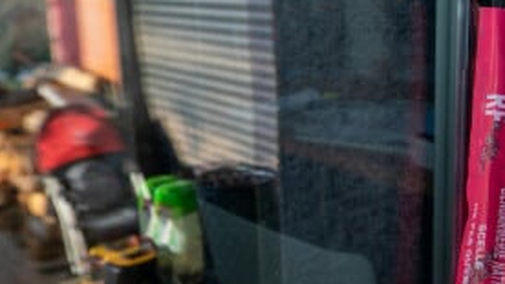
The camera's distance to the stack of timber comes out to 4.20 m.
